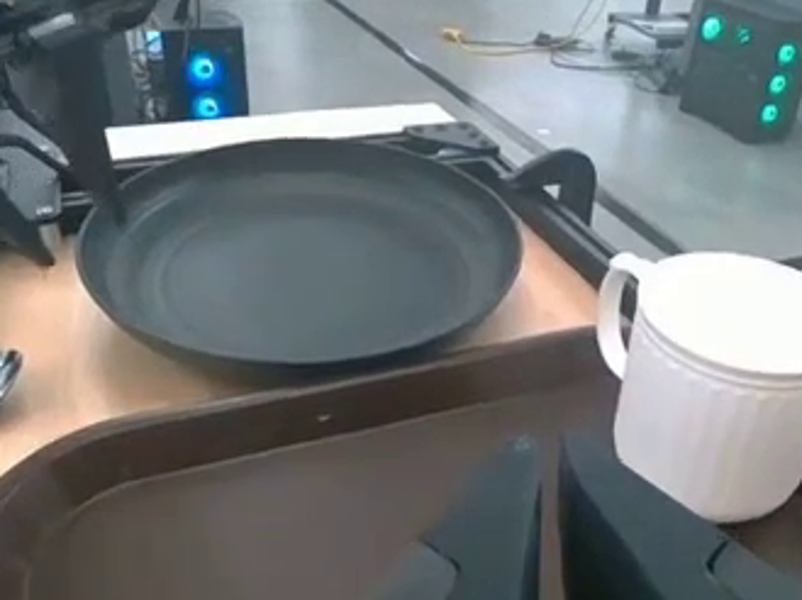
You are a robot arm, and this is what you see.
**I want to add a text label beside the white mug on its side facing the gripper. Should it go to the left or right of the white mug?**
Left

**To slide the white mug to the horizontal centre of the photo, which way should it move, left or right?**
Left

